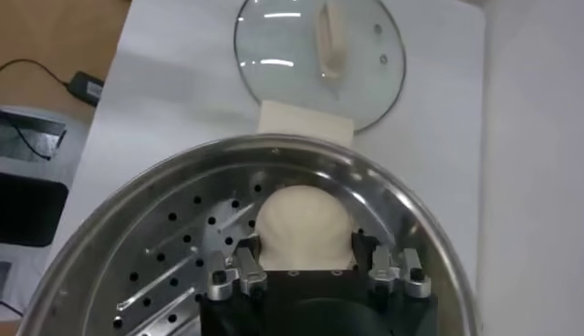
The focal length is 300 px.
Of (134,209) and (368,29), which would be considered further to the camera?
(368,29)

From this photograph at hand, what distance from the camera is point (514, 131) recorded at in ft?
1.513

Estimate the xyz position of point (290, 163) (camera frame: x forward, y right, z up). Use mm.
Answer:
(272, -3, 9)

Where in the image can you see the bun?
(303, 224)

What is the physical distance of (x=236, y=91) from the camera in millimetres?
443

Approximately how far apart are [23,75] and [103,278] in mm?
1231

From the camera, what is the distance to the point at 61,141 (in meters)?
0.855

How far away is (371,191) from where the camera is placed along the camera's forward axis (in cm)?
26.4

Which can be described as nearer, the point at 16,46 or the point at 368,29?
the point at 368,29

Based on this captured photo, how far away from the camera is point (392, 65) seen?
1.584 ft

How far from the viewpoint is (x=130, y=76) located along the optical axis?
1.377 ft

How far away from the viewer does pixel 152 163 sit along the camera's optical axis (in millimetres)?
404

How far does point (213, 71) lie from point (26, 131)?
0.757m

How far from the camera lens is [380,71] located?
47.9 cm

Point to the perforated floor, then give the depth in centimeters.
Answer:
(174,264), 25.1 centimeters

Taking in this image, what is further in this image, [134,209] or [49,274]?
[134,209]

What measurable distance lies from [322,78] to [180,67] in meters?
0.212

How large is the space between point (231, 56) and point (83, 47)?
1.001m

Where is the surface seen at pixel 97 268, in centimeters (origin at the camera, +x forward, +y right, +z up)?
(22.1, -14.6, -7.1)
